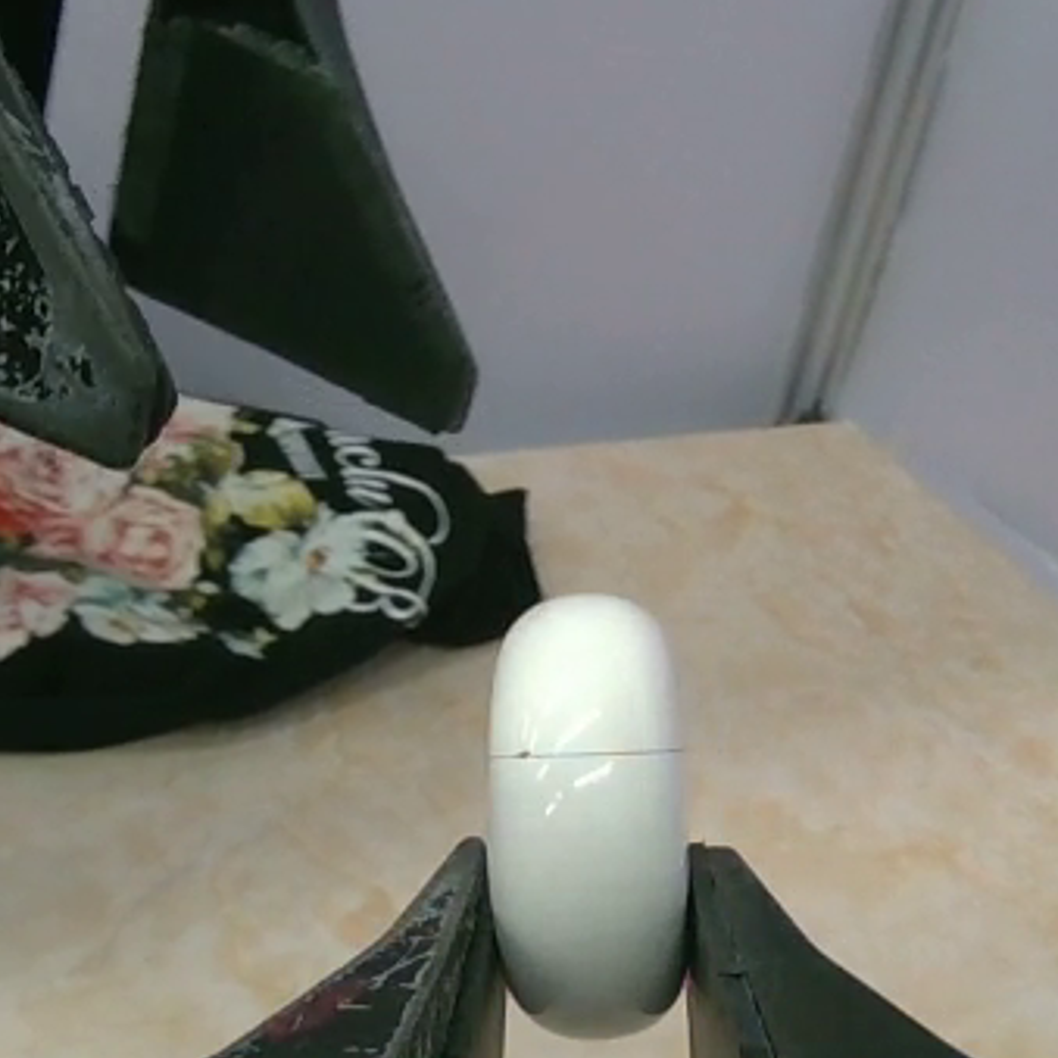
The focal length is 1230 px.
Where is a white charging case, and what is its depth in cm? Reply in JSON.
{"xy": [588, 803], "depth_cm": 11.6}
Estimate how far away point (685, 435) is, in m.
0.903
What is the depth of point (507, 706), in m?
0.123
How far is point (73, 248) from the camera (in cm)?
13.0
